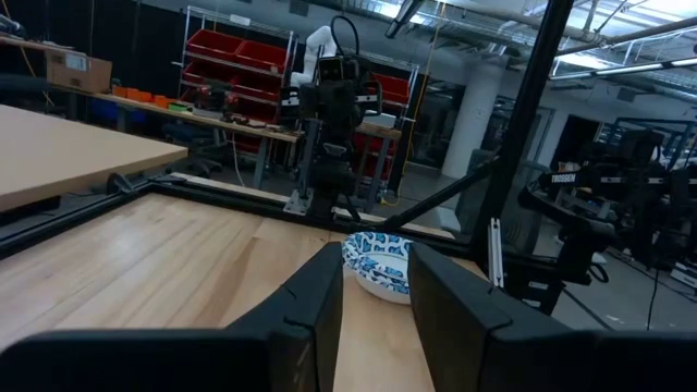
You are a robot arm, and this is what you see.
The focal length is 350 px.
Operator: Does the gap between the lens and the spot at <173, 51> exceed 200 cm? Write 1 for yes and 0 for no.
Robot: 1
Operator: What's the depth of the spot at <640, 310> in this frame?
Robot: 273.3 cm
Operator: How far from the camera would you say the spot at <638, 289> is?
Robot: 319.9 cm
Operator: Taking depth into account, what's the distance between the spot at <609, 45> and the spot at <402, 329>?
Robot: 474.0 cm
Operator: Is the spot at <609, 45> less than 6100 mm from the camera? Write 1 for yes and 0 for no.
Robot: 1
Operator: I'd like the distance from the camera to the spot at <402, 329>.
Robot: 48.2 cm
